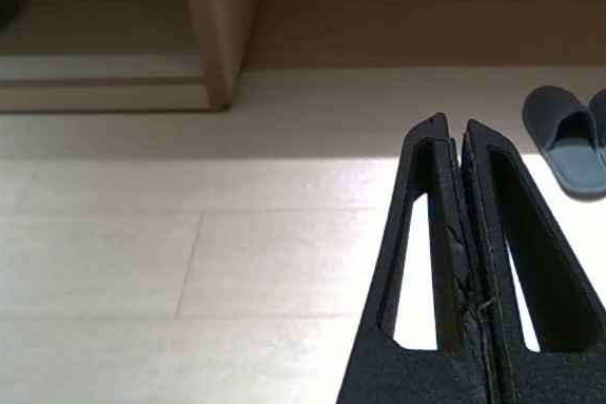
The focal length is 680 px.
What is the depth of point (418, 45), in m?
1.393
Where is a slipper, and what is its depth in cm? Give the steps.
Pixel: (558, 121)
Edges: (544, 157), (594, 128)
Size in pixels = √((594 − 544)² + (157 − 128)²) = 58 px
Physical size ≈ 9.8 cm
Depth = focal length × physical size / size in pixels = 680 × 9.8 / 58 = 114.9 cm
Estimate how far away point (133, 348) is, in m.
0.853
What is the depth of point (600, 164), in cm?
110.9
